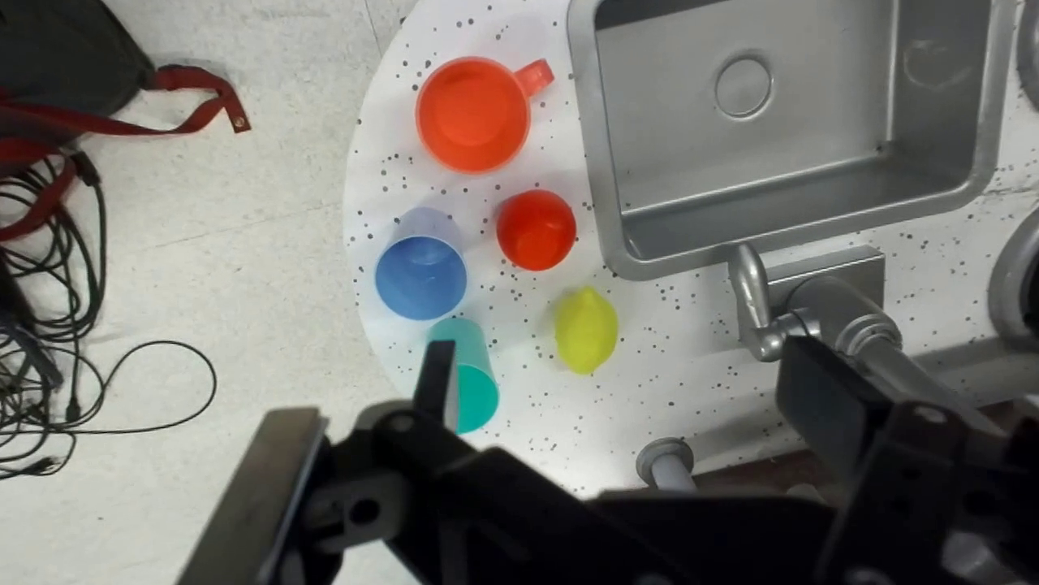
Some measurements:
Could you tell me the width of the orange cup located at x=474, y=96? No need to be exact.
2 in
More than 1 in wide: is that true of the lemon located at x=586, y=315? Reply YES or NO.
YES
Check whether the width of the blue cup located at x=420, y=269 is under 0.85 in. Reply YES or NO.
NO
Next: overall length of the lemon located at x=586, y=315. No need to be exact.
2 in
